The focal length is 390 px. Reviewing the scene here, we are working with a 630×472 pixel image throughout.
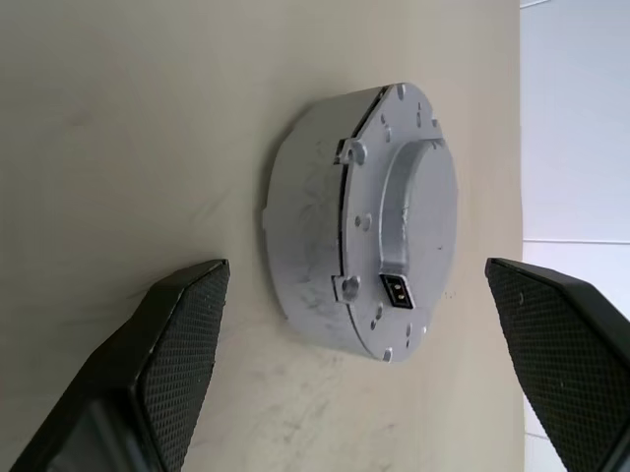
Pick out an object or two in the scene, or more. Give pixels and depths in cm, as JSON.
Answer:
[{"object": "closed silver motor housing", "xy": [359, 221], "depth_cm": 10.4}]

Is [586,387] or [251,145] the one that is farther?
[251,145]

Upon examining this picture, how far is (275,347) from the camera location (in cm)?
12.3

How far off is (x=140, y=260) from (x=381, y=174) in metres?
0.068

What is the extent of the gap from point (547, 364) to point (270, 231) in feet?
0.247

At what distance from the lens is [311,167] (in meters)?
0.107

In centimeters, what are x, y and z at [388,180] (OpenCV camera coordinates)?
(2.2, -1.7, 11.5)

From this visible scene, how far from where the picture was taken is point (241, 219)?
4.37 inches

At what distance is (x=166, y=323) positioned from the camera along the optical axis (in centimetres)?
6.6

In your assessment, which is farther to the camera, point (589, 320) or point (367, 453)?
point (367, 453)

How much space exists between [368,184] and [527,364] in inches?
2.25

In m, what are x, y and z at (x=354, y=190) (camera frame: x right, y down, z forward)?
(0.010, -0.012, 0.100)

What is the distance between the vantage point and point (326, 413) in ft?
0.475

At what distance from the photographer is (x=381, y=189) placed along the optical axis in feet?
0.370

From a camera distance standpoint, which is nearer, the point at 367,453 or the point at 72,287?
the point at 72,287

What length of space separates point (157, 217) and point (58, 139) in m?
0.025

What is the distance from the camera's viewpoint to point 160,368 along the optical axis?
63mm

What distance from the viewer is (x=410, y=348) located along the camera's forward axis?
139 mm
